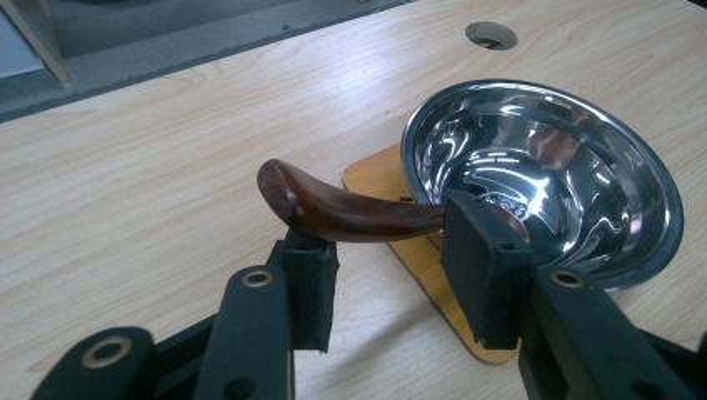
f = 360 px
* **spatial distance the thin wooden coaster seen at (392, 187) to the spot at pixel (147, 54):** 137.7 centimetres
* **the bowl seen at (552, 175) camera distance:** 21.4 centimetres
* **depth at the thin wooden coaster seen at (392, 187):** 22.7 centimetres
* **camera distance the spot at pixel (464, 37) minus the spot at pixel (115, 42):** -96.1 centimetres
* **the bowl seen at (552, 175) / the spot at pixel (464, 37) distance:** 18.4 centimetres
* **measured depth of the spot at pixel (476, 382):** 16.7 centimetres
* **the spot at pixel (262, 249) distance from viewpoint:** 20.2 centimetres
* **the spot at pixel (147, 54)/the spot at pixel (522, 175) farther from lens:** the spot at pixel (147, 54)
